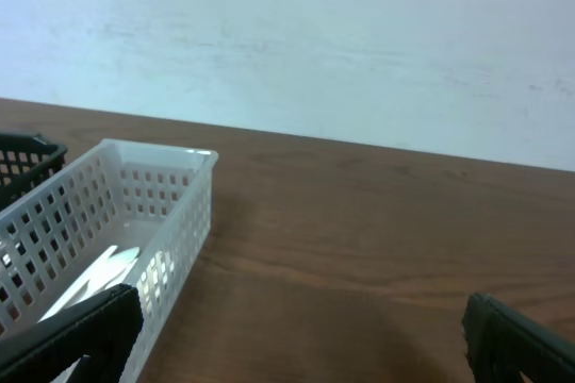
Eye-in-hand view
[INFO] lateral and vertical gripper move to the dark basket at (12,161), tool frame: 29.1 cm to the left and 4.6 cm down
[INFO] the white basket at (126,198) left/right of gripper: Left
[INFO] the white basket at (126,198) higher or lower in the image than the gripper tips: Higher
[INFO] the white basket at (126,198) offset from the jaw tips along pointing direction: 25.9 cm
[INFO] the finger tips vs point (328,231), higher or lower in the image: Lower
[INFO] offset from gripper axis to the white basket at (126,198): 18.8 cm to the left and 9.1 cm down
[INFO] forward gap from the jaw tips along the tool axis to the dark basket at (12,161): 25.2 cm
